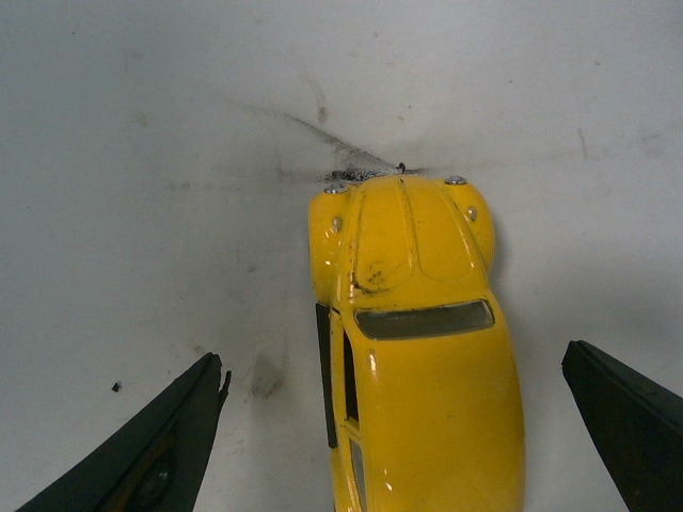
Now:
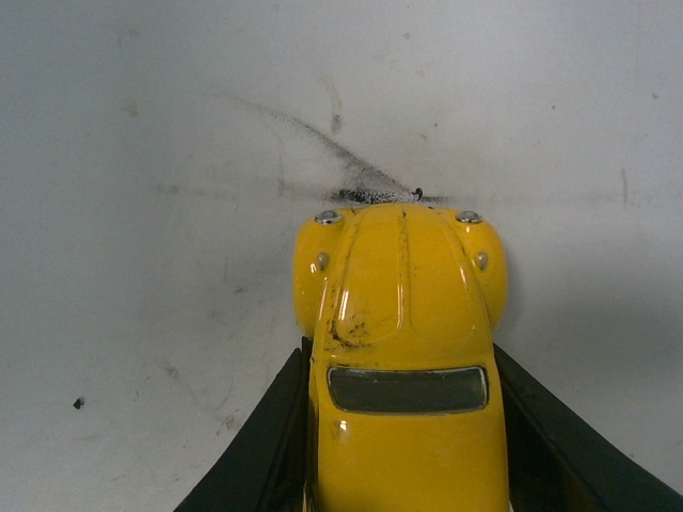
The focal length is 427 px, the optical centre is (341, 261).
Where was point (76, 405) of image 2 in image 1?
[114, 389]
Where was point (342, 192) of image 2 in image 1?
[334, 173]
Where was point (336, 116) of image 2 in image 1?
[322, 109]
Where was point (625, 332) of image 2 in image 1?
[602, 270]
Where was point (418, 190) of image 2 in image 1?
[401, 164]
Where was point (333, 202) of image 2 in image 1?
[327, 182]
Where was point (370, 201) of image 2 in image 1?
[360, 178]
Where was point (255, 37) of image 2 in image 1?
[243, 49]
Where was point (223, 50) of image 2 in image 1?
[216, 63]
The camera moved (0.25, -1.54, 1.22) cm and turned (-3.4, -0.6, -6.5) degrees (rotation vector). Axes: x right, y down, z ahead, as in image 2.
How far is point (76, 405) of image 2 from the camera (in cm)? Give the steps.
Same point in image 1: (114, 389)
Lens distortion: small
Without the rotation = (114, 389) rotated by (3.4, 0.6, 6.5) degrees = (111, 336)
Parallax in y = 336 - 405 = -69 px
Pixels from centre = 336 - 261 = 75 px
Depth = (focal length · move down - pixels from centre · move ahead) / parallax = (427 · (-1.54) - 75 · 1.22) / (-69) = (-657.58 - 91.5) / (-69) = -749.08 / (-69) = 10.9 cm
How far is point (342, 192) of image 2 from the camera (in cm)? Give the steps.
Same point in image 1: (334, 173)
Lens distortion: small
Without the rotation = (334, 173) rotated by (3.4, 0.6, 6.5) degrees = (350, 146)
Parallax in y = 146 - 192 = -46 px
Pixels from centre = 146 - 261 = -115 px
Depth = (focal length · move down - pixels from centre · move ahead) / parallax = (427 · (-1.54) - (-115) · 1.22) / (-46) = (-657.58 - (-140.3)) / (-46) = -517.28 / (-46) = 11.2 cm
